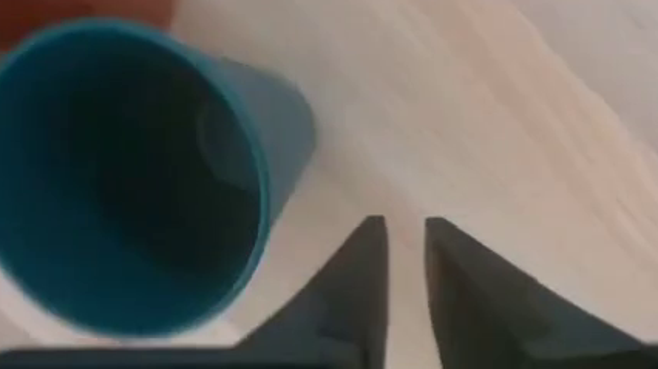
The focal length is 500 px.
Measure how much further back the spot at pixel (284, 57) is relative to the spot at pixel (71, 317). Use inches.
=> 3.2 inches
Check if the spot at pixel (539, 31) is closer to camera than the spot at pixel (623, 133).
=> no
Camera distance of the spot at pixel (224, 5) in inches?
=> 8.7 inches
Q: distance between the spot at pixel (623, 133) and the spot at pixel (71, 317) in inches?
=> 8.1 inches
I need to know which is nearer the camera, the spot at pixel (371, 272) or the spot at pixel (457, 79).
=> the spot at pixel (371, 272)
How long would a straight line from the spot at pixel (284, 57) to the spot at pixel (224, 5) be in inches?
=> 1.4 inches
